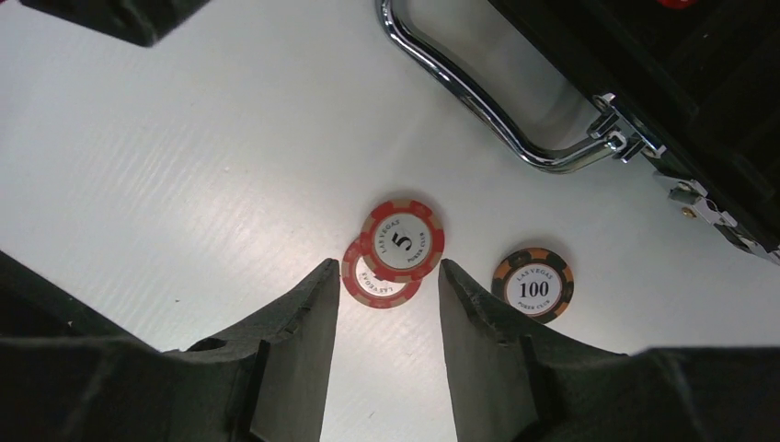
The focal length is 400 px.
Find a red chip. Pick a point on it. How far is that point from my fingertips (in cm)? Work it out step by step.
Where the fingertips would meet: at (389, 266), depth: about 14.9 cm
Red chip: at (402, 234), depth: about 19.0 cm
Forward = object depth - fingertip depth = 19.0 - 14.9 = 4.1 cm
Right of the fingertips: about 0.6 cm
Down from the fingertips: about -1.1 cm
Straight-line distance = sqrt(forward^2 + right^2 + down^2) = sqrt(4.1^2 + 0.6^2 + (-1.1)^2) = 4.3 cm
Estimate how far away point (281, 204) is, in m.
0.187
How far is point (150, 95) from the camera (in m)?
0.174
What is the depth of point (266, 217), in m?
0.188
